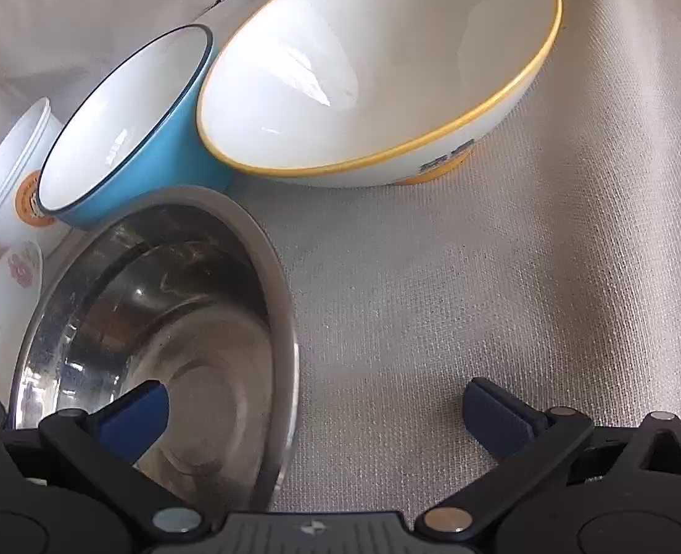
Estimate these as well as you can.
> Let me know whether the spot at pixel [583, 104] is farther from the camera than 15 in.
No.
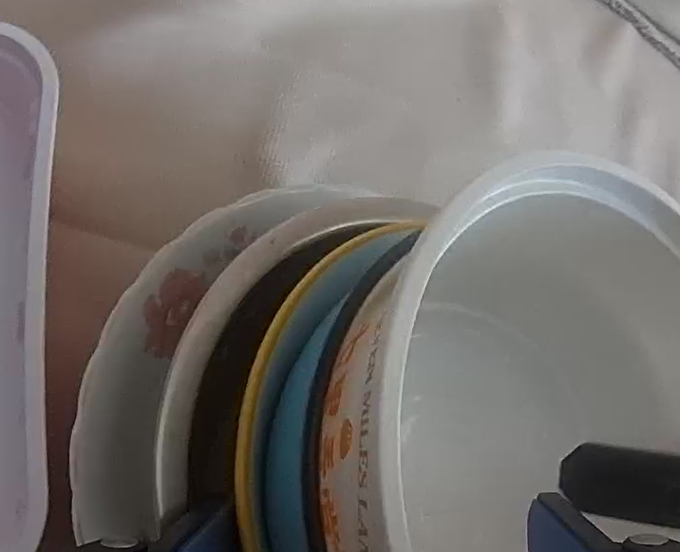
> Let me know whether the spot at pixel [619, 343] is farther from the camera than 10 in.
No.
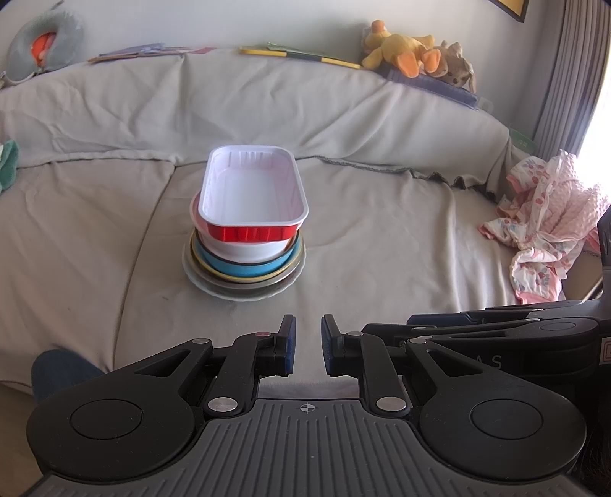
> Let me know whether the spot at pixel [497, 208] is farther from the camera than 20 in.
Yes.
